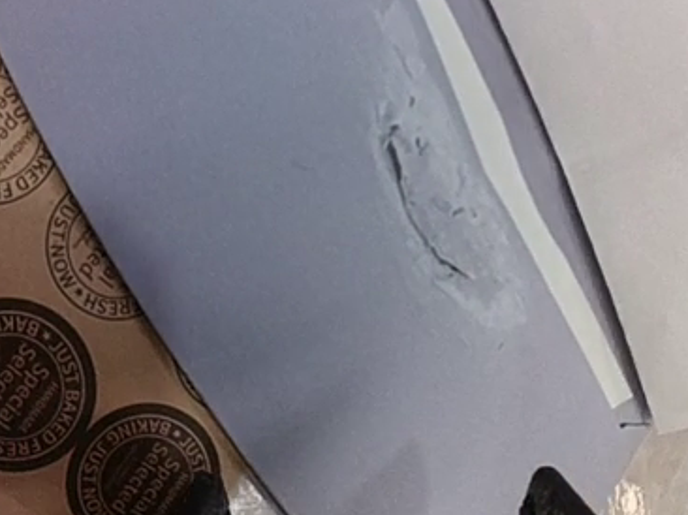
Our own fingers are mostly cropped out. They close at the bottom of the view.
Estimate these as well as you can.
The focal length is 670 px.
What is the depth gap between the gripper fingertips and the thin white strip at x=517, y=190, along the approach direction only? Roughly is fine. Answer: about 8 cm
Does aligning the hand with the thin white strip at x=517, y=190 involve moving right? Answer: yes
